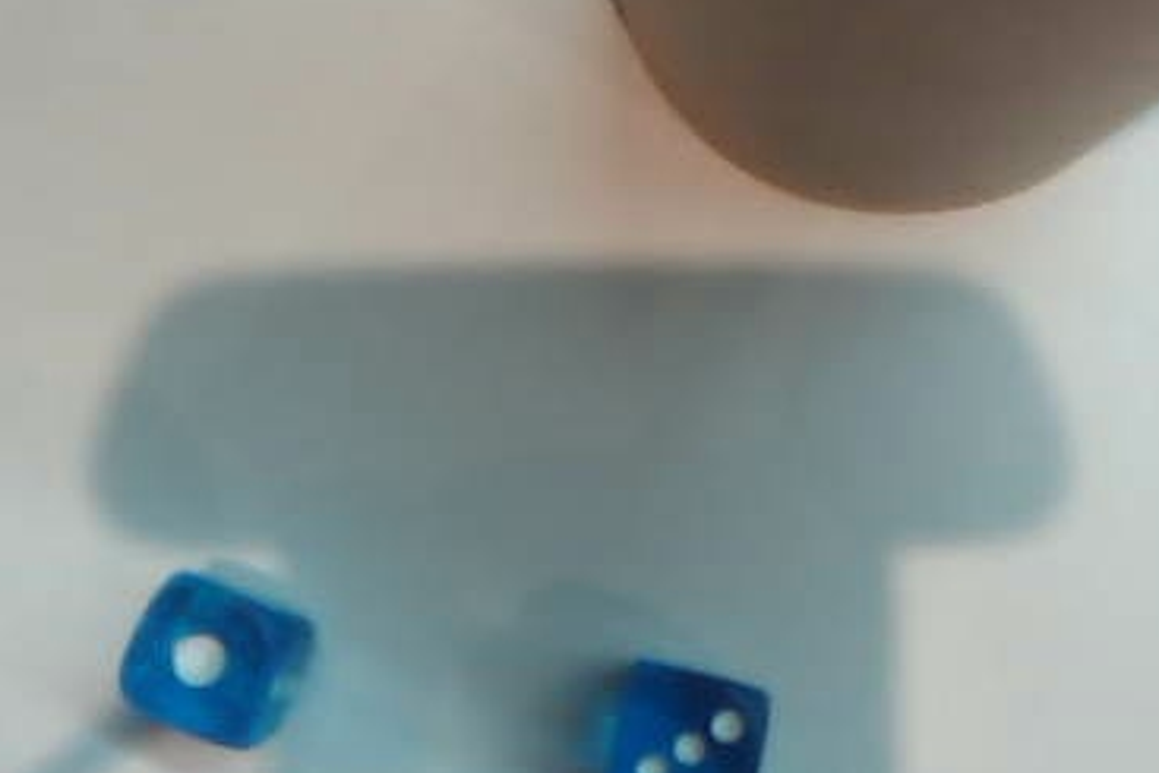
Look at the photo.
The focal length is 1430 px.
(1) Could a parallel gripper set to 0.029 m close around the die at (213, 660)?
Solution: yes
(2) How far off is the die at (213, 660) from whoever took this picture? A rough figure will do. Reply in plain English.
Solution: The camera sees the die at (213, 660) at a depth of 11 cm.
